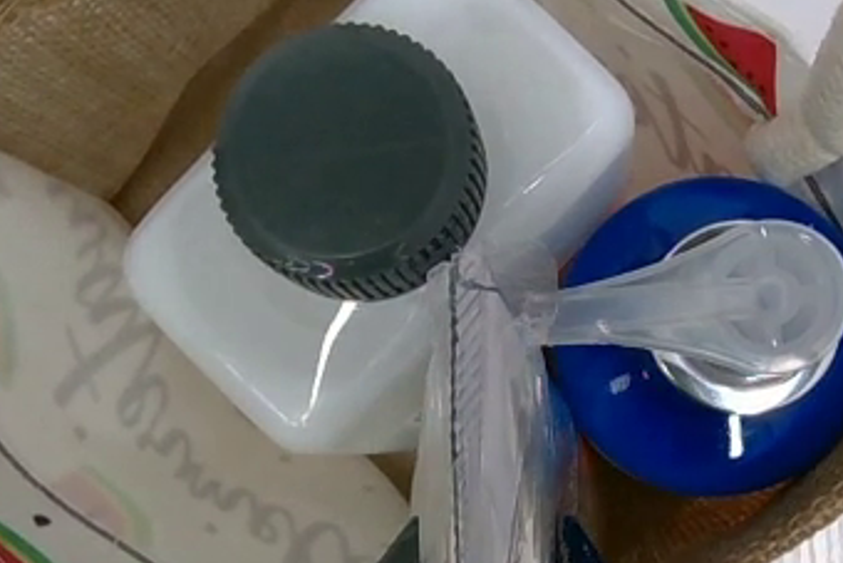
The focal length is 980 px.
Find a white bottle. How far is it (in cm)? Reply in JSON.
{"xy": [365, 142], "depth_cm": 12.3}
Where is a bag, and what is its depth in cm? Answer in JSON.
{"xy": [85, 26], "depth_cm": 20.1}
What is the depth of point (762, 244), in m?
0.123
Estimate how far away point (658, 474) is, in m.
0.165
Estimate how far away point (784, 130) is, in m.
0.157
